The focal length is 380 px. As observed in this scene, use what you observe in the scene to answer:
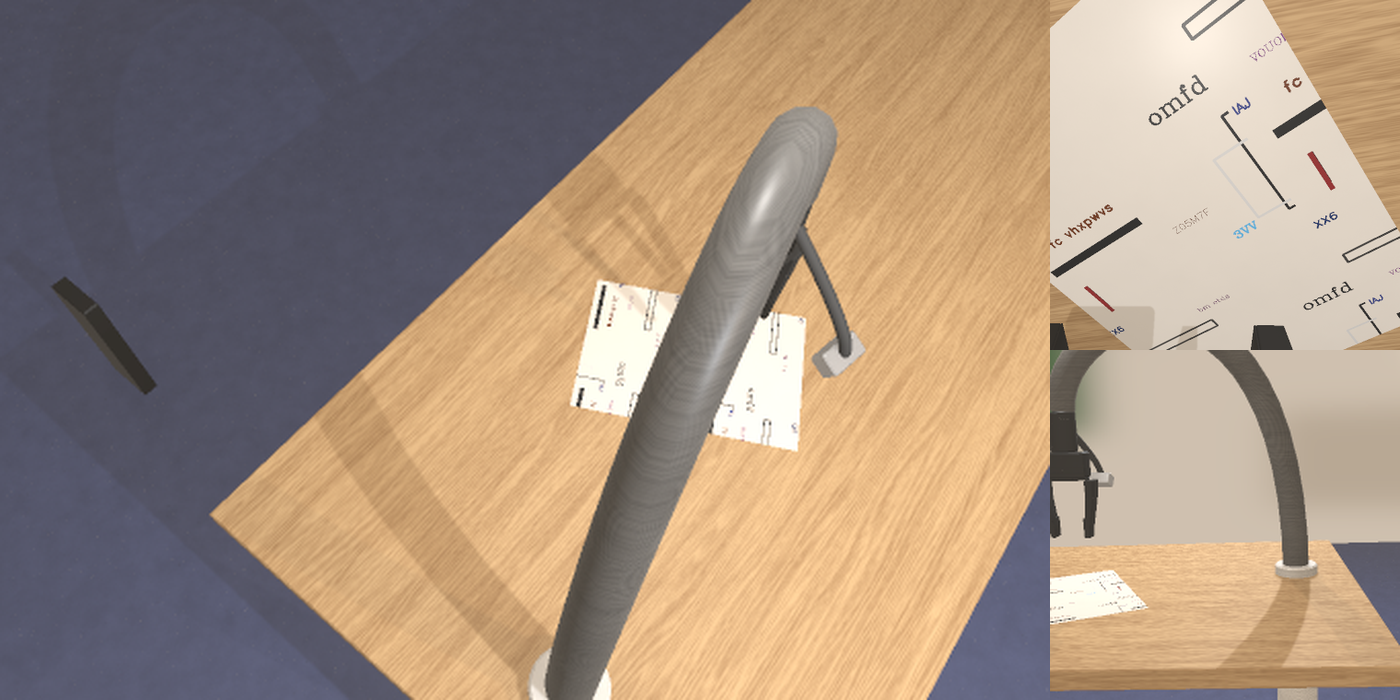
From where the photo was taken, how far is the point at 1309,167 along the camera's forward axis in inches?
8.87

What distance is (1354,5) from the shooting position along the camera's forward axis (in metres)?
0.186

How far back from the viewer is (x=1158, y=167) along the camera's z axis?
0.217 m

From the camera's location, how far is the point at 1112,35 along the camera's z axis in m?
0.182

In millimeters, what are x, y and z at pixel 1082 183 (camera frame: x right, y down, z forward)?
(-84, 5, 219)

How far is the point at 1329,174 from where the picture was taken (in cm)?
22.9

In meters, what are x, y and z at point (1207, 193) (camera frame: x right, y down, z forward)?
(-0.011, 0.011, 0.228)

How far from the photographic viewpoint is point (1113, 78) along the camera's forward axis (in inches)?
7.55

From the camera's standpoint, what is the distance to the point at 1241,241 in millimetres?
247

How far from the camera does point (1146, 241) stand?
0.794 feet

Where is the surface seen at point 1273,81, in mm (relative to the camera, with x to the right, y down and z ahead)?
(24, -48, 200)

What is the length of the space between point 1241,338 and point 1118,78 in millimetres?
210

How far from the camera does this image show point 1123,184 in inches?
8.70
